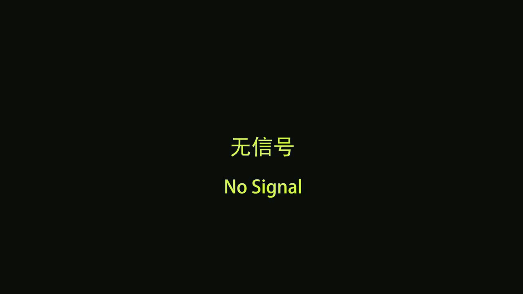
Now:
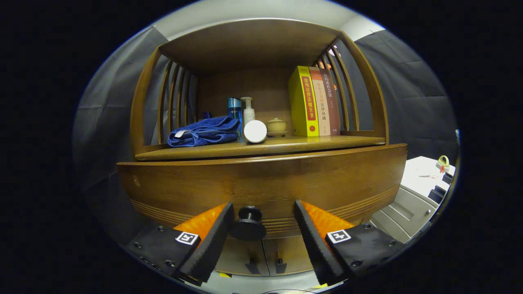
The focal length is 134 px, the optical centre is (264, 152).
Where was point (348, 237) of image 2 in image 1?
out of view
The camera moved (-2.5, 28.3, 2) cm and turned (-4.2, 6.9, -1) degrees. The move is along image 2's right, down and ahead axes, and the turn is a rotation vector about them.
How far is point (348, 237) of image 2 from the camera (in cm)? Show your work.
In image 1: out of view, so can't triangulate
Depth ≈ 5.8 cm
